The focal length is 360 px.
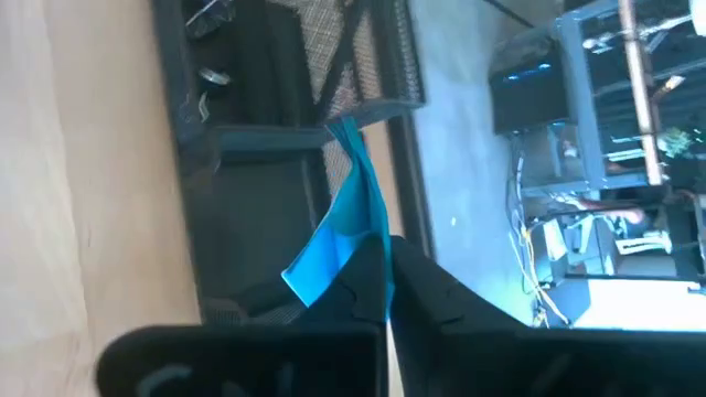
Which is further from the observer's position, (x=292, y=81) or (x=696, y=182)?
(x=696, y=182)

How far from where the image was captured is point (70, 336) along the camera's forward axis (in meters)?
0.157

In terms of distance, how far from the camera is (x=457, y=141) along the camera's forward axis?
2.153 m

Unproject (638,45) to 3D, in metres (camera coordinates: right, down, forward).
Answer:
(1.804, -0.950, 2.221)

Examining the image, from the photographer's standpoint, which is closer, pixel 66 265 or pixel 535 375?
pixel 535 375

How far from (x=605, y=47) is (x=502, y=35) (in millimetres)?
778

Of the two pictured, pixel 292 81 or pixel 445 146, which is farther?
pixel 445 146

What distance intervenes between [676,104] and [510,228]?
1272mm

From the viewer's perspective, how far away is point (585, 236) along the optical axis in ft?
9.945

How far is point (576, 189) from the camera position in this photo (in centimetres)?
248.2

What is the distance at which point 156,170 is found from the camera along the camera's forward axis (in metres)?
0.189

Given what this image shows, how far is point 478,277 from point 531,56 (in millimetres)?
1581

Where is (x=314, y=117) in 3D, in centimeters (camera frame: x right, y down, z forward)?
(-2.5, -5.6, 25.1)

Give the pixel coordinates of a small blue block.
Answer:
(339, 238)

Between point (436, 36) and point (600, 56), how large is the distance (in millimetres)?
1149

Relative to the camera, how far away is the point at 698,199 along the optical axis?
209.9 centimetres

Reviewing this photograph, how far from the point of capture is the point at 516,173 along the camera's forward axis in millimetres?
2708

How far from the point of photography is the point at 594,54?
233.7 cm
